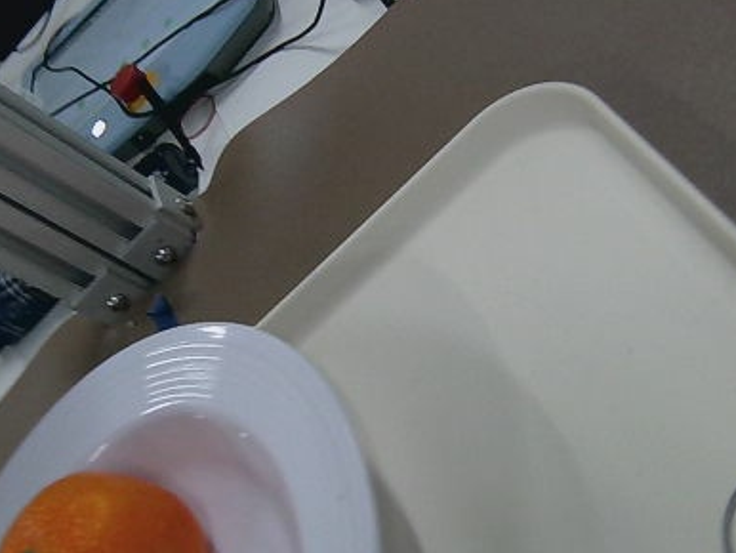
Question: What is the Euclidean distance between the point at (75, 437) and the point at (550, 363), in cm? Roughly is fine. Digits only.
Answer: 19

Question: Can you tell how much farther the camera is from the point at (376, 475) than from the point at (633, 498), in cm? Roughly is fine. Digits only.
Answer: 6

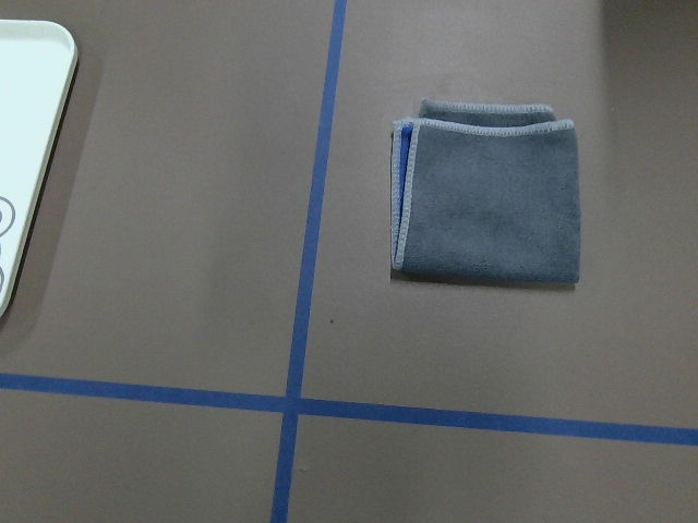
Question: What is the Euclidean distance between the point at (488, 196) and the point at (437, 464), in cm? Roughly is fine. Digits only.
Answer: 18

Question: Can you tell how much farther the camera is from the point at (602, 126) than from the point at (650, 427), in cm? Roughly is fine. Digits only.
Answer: 6

